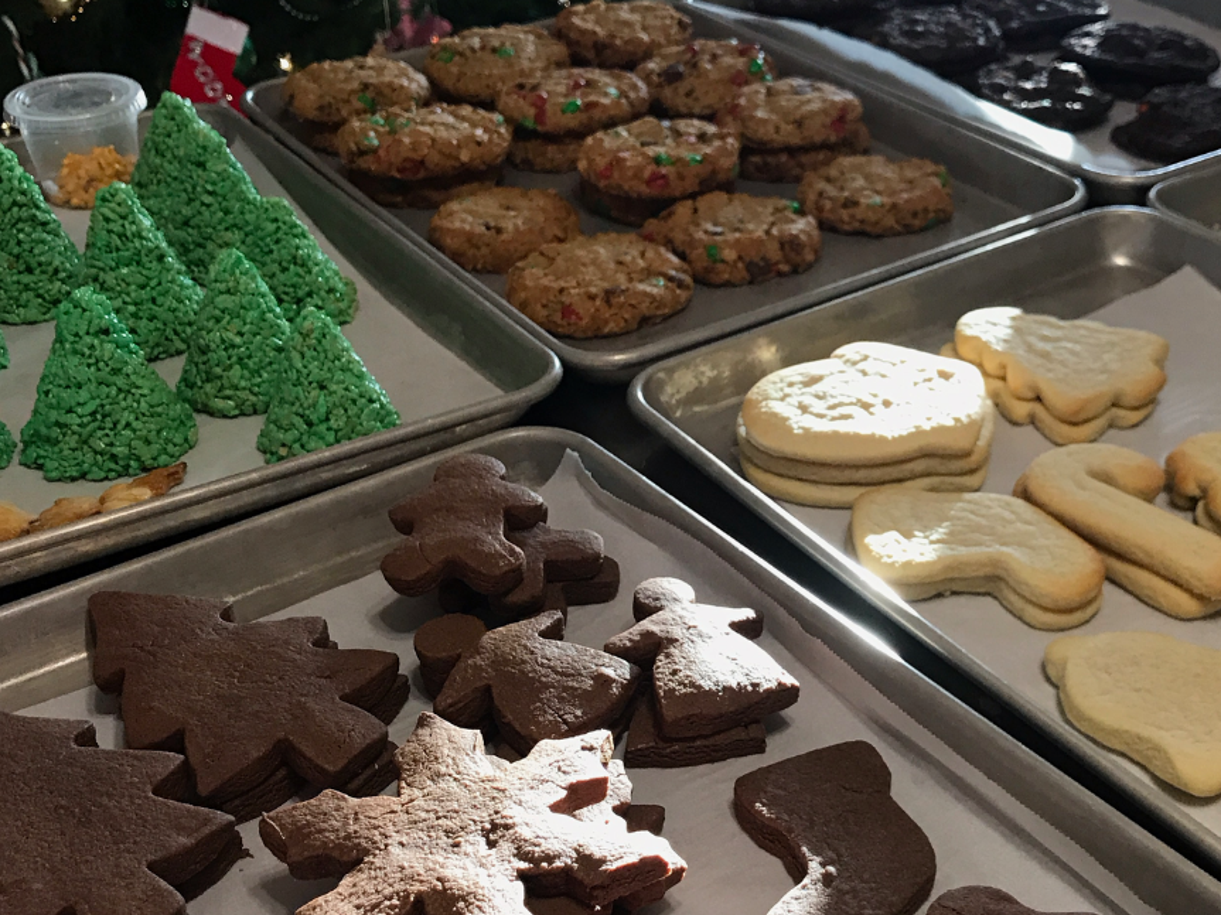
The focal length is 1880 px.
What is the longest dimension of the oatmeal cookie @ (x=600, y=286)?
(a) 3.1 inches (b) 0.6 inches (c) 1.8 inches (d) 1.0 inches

(a)

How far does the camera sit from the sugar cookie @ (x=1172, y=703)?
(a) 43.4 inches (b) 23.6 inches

(b)

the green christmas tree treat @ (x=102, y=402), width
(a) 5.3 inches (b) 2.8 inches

(b)

